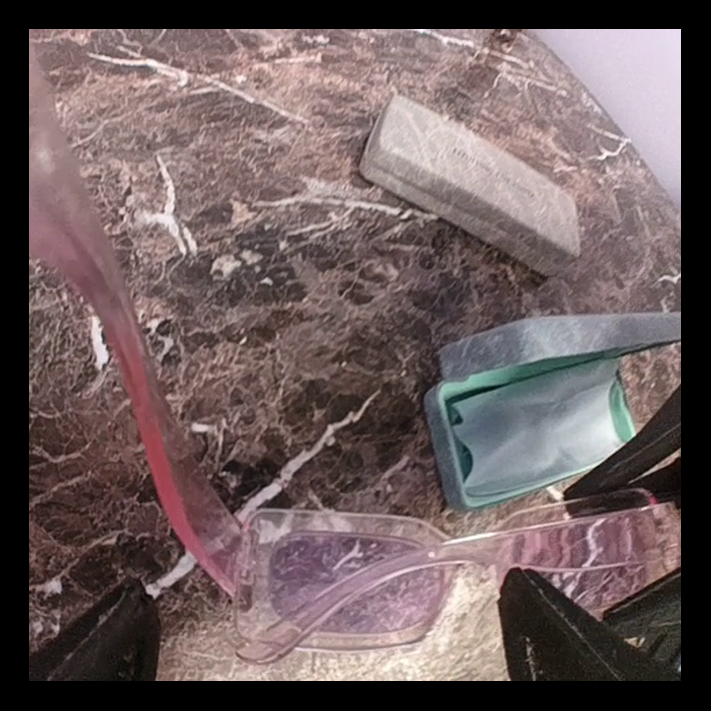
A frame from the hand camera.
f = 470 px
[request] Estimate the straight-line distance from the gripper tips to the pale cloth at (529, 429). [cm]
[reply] 18.8
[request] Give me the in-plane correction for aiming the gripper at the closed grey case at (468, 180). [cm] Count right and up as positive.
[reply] 8.7, 7.9
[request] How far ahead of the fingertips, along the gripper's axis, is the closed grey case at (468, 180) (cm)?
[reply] 22.4
